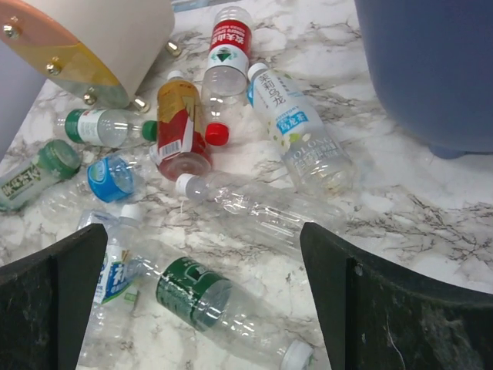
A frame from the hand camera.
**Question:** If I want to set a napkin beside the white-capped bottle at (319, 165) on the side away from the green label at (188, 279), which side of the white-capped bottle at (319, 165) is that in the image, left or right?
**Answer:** right

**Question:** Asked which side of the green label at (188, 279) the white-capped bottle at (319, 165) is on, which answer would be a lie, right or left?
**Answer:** left

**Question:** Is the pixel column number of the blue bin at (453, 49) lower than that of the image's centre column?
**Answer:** no

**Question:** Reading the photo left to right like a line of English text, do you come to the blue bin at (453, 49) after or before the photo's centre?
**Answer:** after

